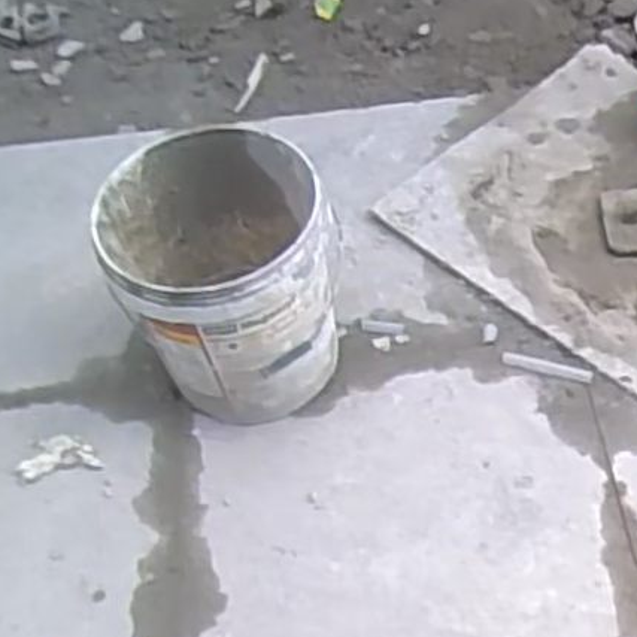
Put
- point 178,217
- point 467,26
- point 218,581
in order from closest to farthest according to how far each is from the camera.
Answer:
point 218,581, point 178,217, point 467,26

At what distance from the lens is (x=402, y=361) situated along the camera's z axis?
4.874 feet

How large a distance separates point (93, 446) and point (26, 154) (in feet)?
2.13

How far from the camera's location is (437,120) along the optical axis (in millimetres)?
1802

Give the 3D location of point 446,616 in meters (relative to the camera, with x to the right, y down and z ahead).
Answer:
(0.157, 0.367, 1.221)

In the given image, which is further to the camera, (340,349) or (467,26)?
(467,26)

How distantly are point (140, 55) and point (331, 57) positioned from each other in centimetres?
36.8

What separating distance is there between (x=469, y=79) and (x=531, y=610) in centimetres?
104.4

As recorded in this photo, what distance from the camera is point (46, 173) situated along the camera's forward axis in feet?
5.95

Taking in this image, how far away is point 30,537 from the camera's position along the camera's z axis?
4.433 ft

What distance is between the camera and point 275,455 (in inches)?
55.36

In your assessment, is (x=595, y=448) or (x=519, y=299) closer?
(x=595, y=448)

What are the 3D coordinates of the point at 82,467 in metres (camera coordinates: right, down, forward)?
(-0.320, 0.204, 1.407)

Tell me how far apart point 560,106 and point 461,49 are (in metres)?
0.27

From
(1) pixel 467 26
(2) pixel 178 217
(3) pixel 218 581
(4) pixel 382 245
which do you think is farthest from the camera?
(1) pixel 467 26

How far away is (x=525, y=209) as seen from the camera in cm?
162.1

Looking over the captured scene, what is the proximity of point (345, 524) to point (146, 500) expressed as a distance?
0.27 meters

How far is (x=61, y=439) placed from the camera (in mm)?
1437

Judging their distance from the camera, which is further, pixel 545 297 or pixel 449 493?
pixel 545 297

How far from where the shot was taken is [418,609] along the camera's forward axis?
1233mm

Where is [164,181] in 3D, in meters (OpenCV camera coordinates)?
(-0.203, -0.182, 1.393)

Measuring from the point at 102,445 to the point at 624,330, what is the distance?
0.76 m

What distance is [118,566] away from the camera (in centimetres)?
131.3
